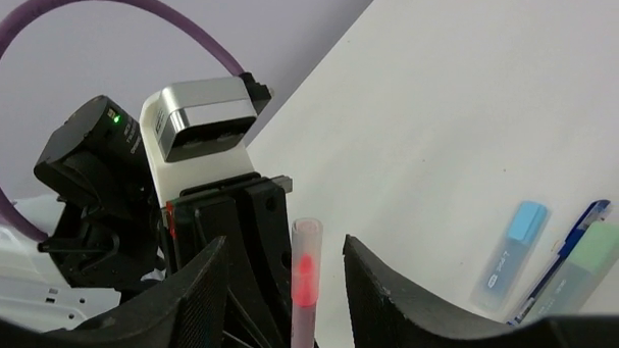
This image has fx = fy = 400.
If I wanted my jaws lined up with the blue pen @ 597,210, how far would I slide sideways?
right 0.280 m

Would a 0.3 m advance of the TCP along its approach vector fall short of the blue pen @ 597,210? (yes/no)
no

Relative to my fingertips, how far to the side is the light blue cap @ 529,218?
right 0.230 m

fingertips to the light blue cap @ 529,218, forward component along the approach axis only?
about 0.142 m

